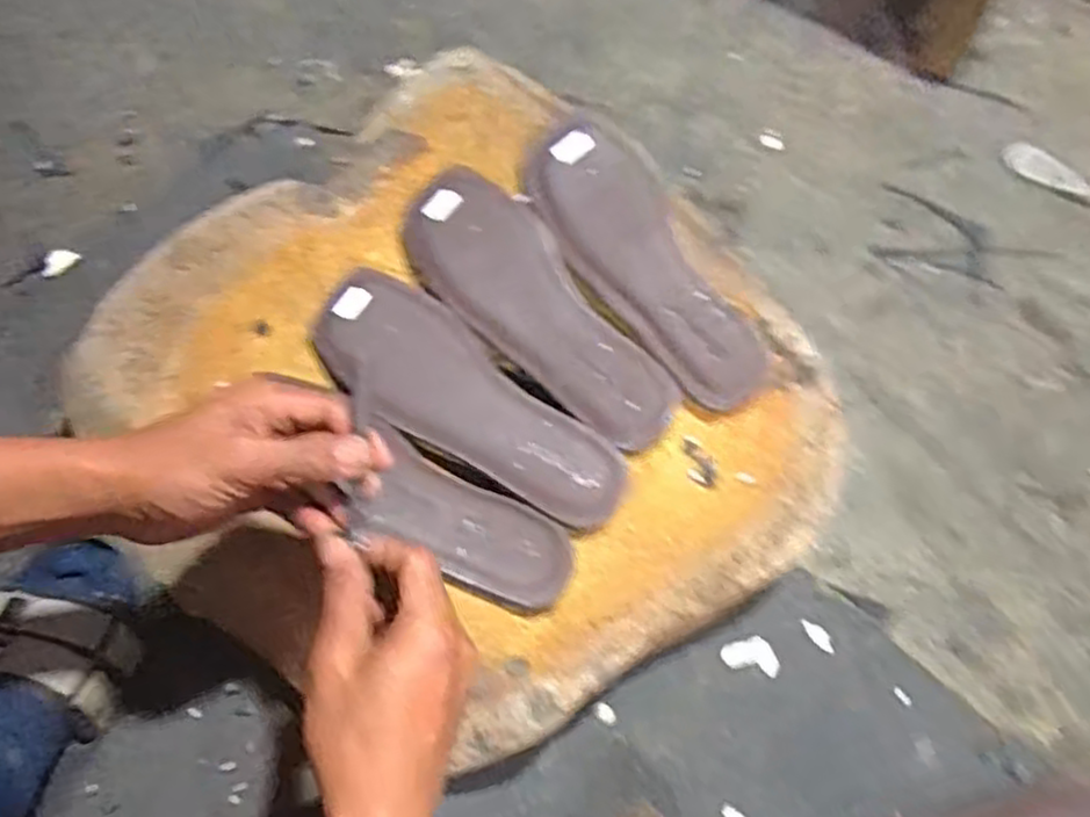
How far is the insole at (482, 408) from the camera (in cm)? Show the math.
Edges: (324, 305), (613, 515)
Actual size ≈ 25.4 cm
Size in the image = √((613 - 324)² + (515 - 305)²) = 357 px
Focal length ≈ 840 px
Distance from the camera = focal length · actual size / size in the image = 840 · 25.4 / 357 = 59.8 cm
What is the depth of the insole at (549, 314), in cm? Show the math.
Edges: (416, 199), (668, 425)
Actual size ≈ 24.9 cm
Size in the image = √((668 - 416)² + (425 - 199)²) = 338 px
Distance from the camera = focal length · actual size / size in the image = 840 · 24.9 / 338 = 61.9 cm
